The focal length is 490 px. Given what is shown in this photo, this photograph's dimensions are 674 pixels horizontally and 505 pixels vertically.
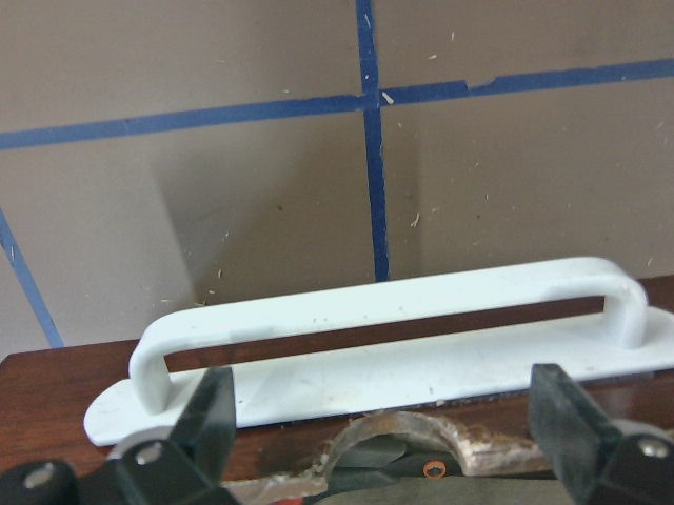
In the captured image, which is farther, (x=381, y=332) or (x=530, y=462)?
(x=381, y=332)

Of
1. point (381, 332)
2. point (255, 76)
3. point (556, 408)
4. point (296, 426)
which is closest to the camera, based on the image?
point (556, 408)

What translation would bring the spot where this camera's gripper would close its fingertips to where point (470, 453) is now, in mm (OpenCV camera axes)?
(30, 28, 3)

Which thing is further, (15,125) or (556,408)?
(15,125)

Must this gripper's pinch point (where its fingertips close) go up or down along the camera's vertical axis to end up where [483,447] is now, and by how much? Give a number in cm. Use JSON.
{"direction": "down", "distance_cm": 2.7}

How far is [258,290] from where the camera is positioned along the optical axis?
34.0cm

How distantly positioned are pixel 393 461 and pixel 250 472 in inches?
1.95

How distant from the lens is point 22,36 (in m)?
0.26

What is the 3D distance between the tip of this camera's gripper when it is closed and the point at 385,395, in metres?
0.03

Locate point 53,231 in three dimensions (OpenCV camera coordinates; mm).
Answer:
(-187, -12, 315)

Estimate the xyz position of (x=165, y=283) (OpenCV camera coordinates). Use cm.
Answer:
(-12.2, 2.2, 33.5)

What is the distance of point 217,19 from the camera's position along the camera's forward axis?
0.852 feet

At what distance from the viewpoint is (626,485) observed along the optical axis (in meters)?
0.08

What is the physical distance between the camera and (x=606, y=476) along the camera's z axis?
0.09m

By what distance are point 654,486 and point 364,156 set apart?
0.783ft

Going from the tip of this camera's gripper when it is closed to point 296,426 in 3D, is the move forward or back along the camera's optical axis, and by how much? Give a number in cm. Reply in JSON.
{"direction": "forward", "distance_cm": 2.3}

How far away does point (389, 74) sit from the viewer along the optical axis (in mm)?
276

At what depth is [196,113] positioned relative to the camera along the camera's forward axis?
282mm

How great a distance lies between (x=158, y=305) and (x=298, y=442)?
0.20 meters

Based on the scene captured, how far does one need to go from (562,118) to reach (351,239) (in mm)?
147

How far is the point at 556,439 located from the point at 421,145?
0.20m

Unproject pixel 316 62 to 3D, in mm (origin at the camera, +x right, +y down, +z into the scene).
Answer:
(-16, -104, 272)

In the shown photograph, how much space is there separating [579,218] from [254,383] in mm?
239

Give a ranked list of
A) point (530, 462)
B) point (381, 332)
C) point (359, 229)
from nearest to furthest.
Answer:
point (530, 462), point (381, 332), point (359, 229)

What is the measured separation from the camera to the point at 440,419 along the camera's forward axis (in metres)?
0.17

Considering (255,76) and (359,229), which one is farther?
(359,229)

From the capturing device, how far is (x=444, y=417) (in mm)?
176
